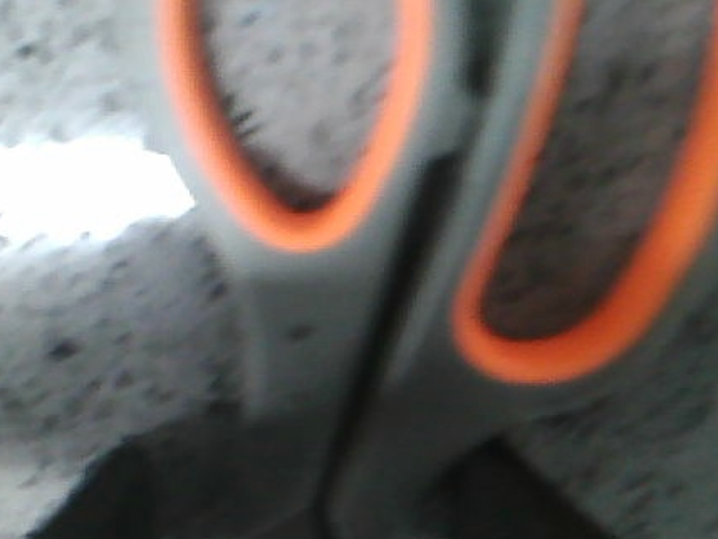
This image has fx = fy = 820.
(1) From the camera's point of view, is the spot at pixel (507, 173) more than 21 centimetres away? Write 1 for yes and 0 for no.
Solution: 0
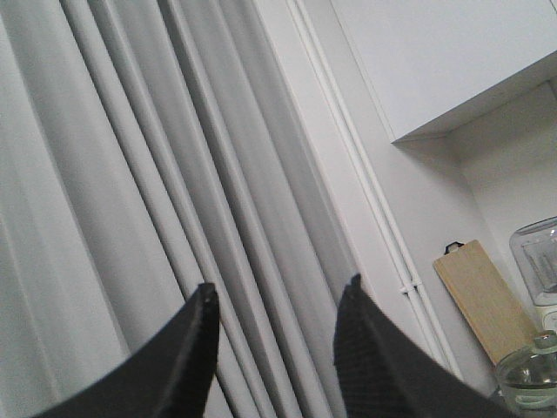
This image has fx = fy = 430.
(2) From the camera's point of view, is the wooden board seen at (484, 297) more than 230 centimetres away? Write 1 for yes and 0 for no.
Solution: 0
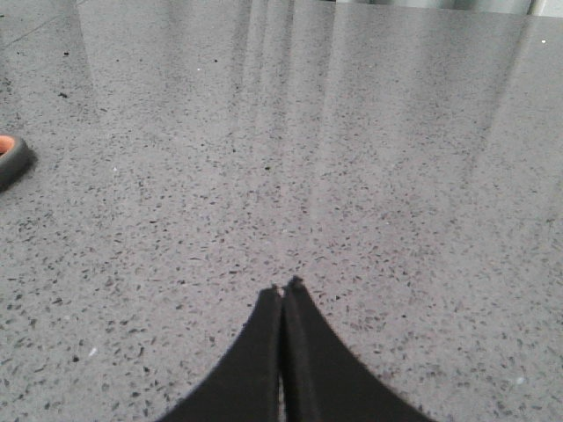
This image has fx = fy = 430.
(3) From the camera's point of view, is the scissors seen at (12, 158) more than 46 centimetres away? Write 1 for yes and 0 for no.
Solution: 0
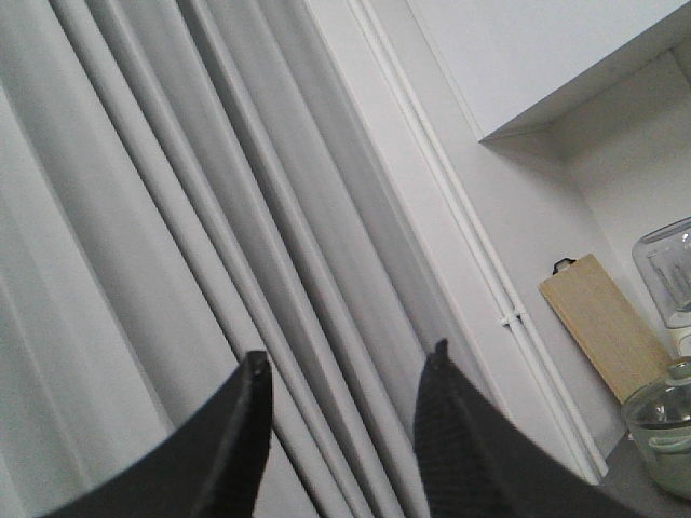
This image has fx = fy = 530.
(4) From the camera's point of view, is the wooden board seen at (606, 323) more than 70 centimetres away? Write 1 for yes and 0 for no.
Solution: 1
